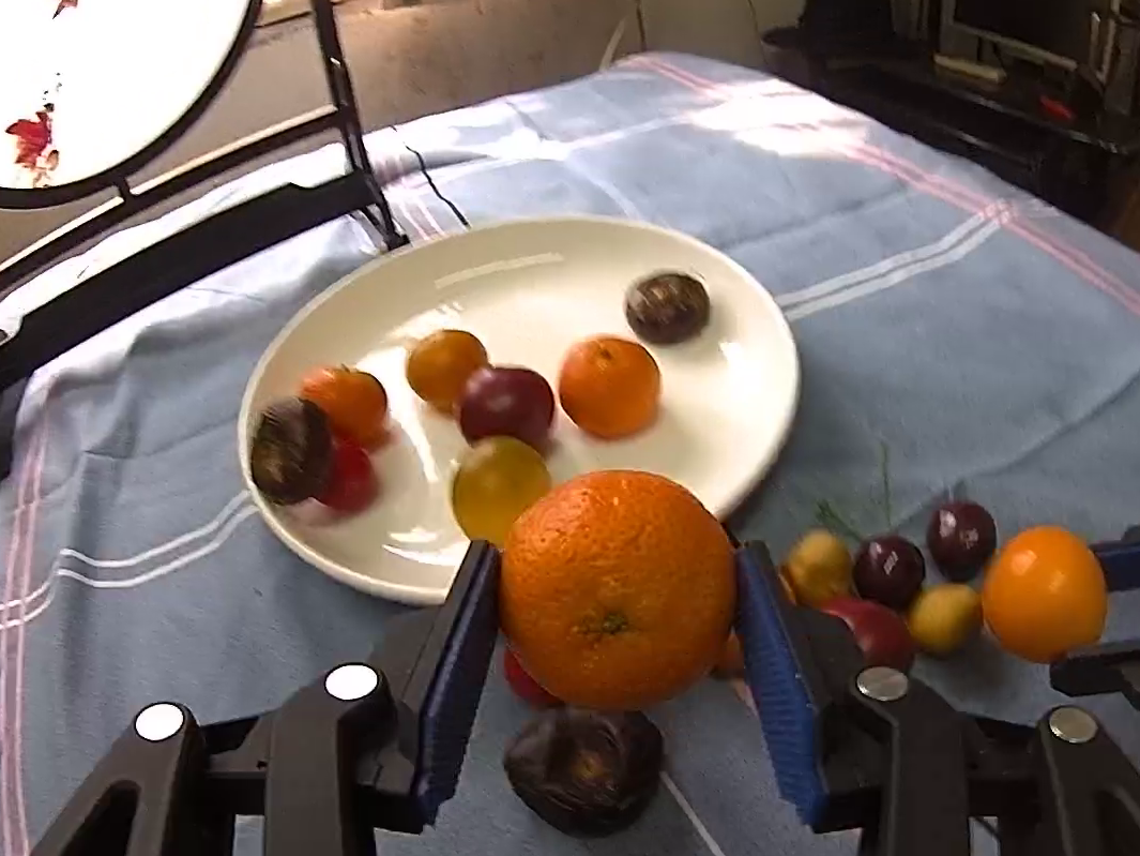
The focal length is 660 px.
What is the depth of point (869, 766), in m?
0.066
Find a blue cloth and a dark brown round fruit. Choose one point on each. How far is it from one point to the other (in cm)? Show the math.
Blue cloth: pixel (1031, 371), depth ~ 30.2 cm
Dark brown round fruit: pixel (668, 308), depth ~ 32.1 cm
Offset across the image ~ 19.9 cm
Depth offset = 32.1 - 30.2 = 1.9 cm
Distance = sqrt(offset across the image**2 + depth offset**2) = sqrt(19.9**2 + 1.9**2) = 20.0 cm
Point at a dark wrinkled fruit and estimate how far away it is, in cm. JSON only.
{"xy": [579, 767], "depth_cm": 16.6}
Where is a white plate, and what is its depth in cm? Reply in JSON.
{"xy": [537, 283], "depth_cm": 37.5}
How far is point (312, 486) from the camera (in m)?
0.225
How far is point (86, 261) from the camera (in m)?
0.497
